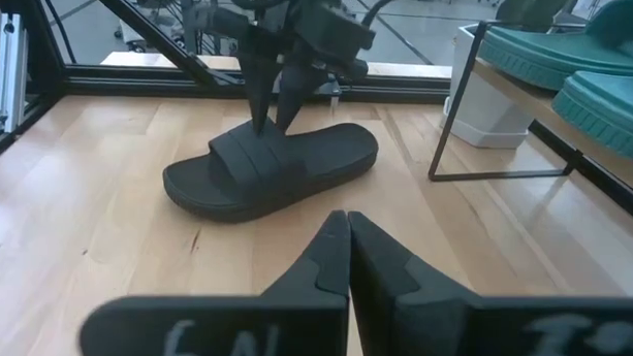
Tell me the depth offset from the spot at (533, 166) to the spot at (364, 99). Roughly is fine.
about 11 cm
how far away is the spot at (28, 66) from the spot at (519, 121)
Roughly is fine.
about 66 cm
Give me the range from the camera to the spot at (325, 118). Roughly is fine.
about 50 cm
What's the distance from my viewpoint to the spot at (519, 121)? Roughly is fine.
about 45 cm
